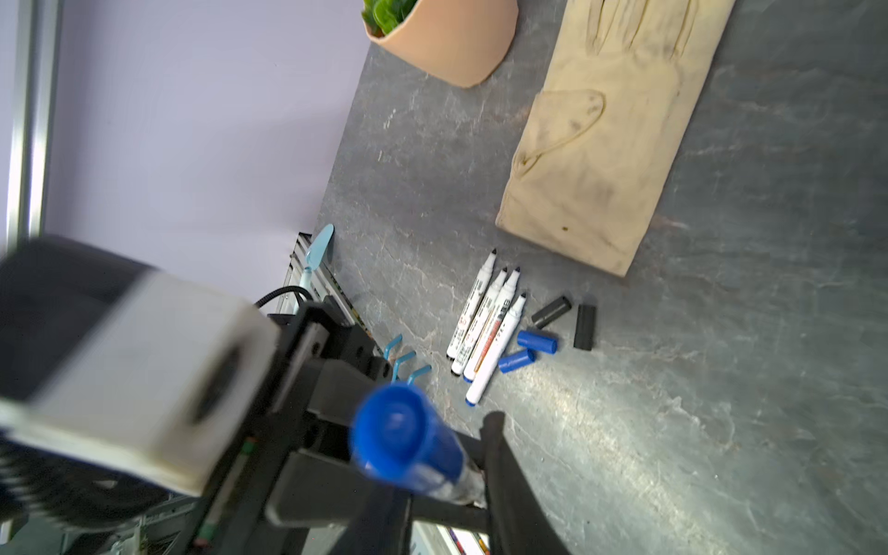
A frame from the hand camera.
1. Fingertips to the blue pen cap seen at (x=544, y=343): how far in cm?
19.5 centimetres.
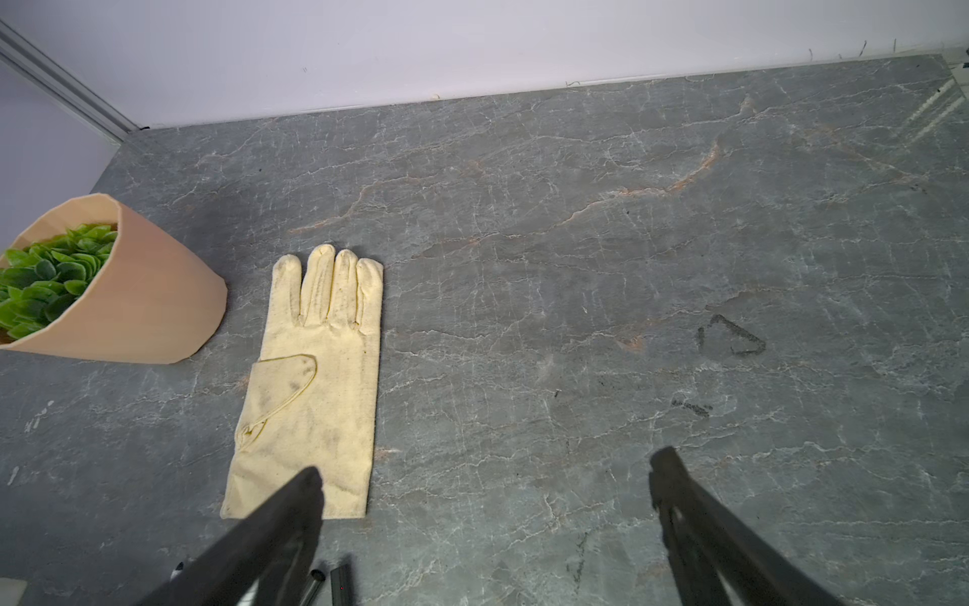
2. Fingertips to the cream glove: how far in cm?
28.5 centimetres.
